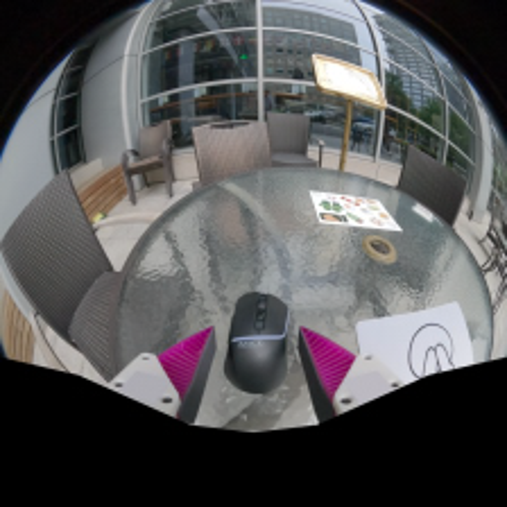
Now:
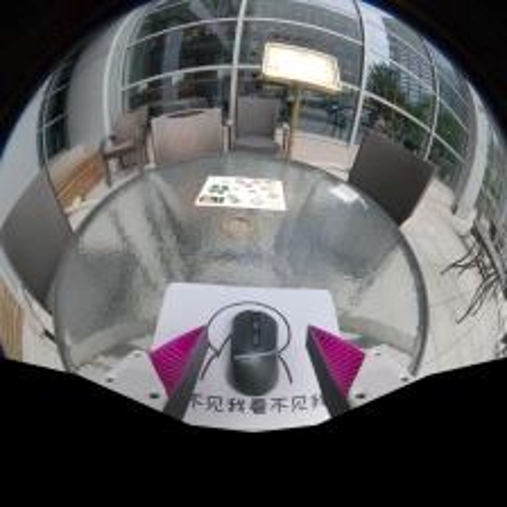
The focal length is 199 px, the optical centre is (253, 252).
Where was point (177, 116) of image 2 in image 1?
[219, 127]
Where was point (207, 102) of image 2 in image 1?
[233, 118]
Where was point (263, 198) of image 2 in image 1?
[378, 218]
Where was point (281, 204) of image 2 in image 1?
[395, 225]
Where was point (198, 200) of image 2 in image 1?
[319, 217]
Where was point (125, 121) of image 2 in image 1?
[149, 134]
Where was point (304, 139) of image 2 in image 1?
[331, 155]
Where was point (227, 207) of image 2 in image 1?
[356, 227]
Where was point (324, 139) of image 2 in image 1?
[352, 154]
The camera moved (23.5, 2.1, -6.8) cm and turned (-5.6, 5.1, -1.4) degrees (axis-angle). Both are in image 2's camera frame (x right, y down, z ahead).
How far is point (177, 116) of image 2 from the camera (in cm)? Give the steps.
In image 1: (219, 127)
Lens distortion: too large to triangulate
Depth ≈ 103.0 cm
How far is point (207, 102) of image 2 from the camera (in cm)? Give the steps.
In image 1: (233, 118)
Lens distortion: too large to triangulate
Depth ≈ 212.3 cm
